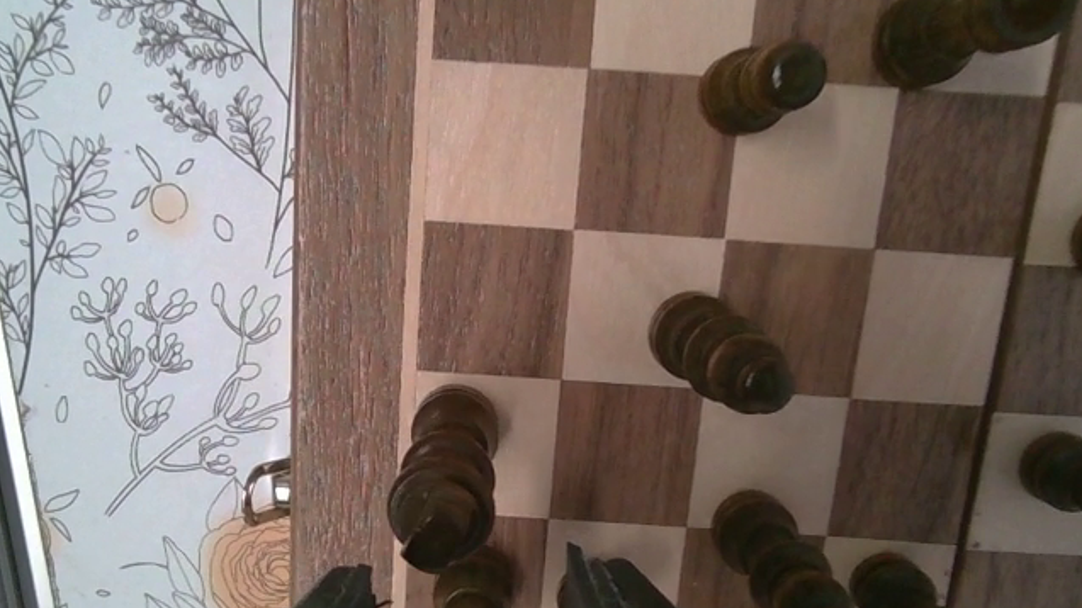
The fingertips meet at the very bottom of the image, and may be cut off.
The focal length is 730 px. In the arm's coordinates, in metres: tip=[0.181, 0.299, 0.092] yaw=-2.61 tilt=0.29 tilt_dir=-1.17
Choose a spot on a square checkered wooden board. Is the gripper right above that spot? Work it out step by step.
Square checkered wooden board: pixel (846, 219)
Spot straight below the gripper: (484, 564)
Gap right in the picture ≈ 0.074 m
Gap up in the picture ≈ 0.048 m
Picture right, in the arm's axes = (cos(yaw), sin(yaw)) = (cos(-2.61), sin(-2.61)) = (-0.862, -0.507)
Picture up, in the arm's axes = (-sin(yaw), cos(yaw)) = (0.507, -0.862)
Move = gap right * picture right + gap up * picture up = 0.074 * (-0.862, -0.507) + 0.048 * (0.507, -0.862) = (-0.039, -0.079) m
Goal = tip + move = (0.181, 0.299) + (-0.039, -0.079) = (0.142, 0.220) m
Length of the move = sqrt((-0.039)^2 + (-0.079)^2) = 0.088 m
Lined up (within 0.02 m)? 0.088 >= 0.02, so no
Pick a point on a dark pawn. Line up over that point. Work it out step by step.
Dark pawn: pixel (941, 24)
Spot straight below the gripper: (484, 564)
Gap right in the picture ≈ 0.078 m
Gap up in the picture ≈ 0.081 m
Picture right, in the arm's axes = (cos(yaw), sin(yaw)) = (cos(-2.61), sin(-2.61)) = (-0.862, -0.507)
Picture up, in the arm's axes = (-sin(yaw), cos(yaw)) = (0.507, -0.862)
Move = gap right * picture right + gap up * picture up = 0.078 * (-0.862, -0.507) + 0.081 * (0.507, -0.862) = (-0.026, -0.109) m
Goal = tip + move = (0.181, 0.299) + (-0.026, -0.109) = (0.155, 0.190) m
Length of the move = sqrt((-0.026)^2 + (-0.109)^2) = 0.112 m
Lined up before the move (within 0.02 m)? 0.112 >= 0.02, so no
